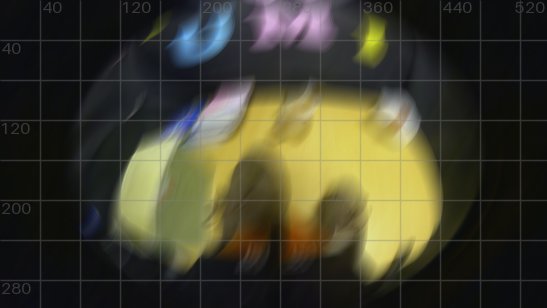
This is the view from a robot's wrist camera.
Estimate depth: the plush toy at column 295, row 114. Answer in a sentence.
It's about 41.2 cm away.
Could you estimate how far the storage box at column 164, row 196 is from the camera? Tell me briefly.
Roughly 17.5 cm from the viewpoint.
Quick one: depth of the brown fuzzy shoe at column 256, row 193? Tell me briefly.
Close to 13.6 cm.
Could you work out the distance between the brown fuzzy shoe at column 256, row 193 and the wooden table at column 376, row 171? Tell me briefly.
Somewhere around 34.4 cm.
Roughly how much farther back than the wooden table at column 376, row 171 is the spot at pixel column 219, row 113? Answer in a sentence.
The gap is 9.9 cm.
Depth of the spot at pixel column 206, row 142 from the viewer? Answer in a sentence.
I'd say 47.0 cm.
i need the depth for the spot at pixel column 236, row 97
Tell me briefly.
About 48.3 cm from the camera.
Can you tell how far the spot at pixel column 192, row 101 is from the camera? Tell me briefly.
About 74.2 cm from the camera.
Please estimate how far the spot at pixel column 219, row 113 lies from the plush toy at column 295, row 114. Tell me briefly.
Roughly 25.0 cm.
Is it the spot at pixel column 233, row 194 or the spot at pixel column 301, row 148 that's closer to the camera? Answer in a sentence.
The spot at pixel column 233, row 194 is closer to the camera.
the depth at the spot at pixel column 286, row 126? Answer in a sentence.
I'd estimate 40.3 cm.
